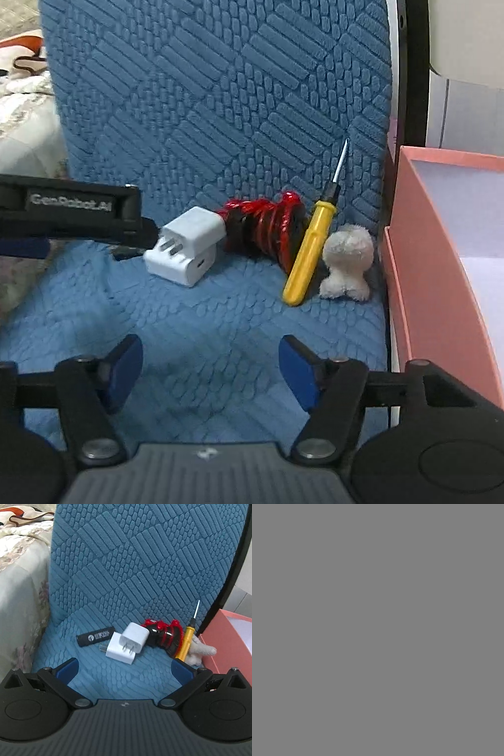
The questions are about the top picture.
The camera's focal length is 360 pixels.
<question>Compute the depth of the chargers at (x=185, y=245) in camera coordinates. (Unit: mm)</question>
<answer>About 343 mm</answer>
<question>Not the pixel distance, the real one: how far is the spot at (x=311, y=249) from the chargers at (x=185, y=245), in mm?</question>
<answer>About 118 mm</answer>
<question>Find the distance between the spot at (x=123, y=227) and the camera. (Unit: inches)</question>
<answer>About 6.6 in</answer>
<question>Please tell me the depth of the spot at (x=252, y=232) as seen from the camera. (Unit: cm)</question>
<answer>About 36.5 cm</answer>
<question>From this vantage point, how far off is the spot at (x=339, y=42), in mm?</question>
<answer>About 287 mm</answer>
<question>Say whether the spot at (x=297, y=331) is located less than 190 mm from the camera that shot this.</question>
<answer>Nope</answer>
